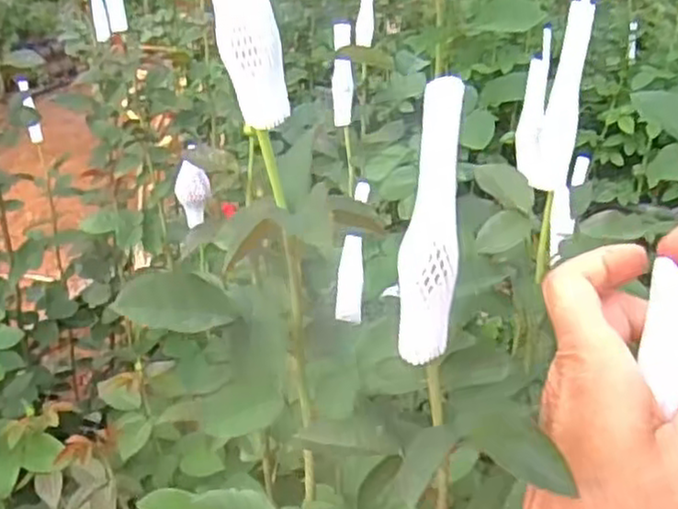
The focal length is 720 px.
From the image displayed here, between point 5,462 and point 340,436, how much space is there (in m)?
0.45

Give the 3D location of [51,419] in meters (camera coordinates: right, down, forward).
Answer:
(-0.257, 0.148, 0.644)

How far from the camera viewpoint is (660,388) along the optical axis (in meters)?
0.27

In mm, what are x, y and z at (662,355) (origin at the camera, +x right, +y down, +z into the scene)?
(123, 38, 274)

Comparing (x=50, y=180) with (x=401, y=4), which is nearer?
(x=50, y=180)

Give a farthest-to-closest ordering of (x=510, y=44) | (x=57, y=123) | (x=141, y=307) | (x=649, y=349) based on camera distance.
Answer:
1. (x=510, y=44)
2. (x=57, y=123)
3. (x=141, y=307)
4. (x=649, y=349)

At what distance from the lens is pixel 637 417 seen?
0.837 ft

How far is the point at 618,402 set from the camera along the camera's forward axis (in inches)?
10.15

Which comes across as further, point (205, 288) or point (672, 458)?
point (205, 288)

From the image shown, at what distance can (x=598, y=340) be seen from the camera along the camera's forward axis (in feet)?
0.89

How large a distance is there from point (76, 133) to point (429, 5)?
3.553 ft

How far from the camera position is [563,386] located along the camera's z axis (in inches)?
10.92

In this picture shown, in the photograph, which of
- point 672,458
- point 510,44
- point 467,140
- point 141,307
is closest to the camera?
point 672,458

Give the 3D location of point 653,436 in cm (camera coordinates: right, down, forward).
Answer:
(11.1, 6.5, 25.5)

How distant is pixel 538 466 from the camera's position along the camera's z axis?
9.62 inches

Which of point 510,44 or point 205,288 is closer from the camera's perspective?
point 205,288

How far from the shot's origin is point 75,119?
47.32 inches

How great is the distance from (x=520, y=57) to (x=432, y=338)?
5.732ft

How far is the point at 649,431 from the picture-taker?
0.838 feet

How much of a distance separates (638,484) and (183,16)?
2.293 ft

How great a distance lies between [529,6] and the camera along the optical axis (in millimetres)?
1811

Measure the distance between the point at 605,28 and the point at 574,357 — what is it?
68.94 inches

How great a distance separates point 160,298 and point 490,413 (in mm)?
148
